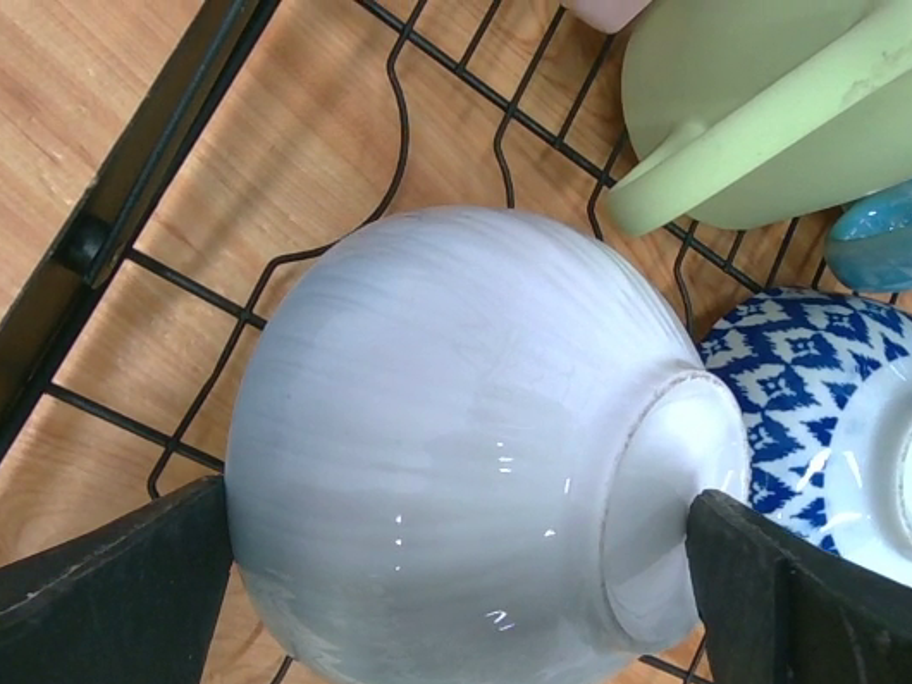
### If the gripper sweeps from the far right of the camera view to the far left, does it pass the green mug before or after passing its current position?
before

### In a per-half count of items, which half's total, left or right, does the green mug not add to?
left

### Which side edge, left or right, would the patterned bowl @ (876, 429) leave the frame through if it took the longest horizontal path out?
left

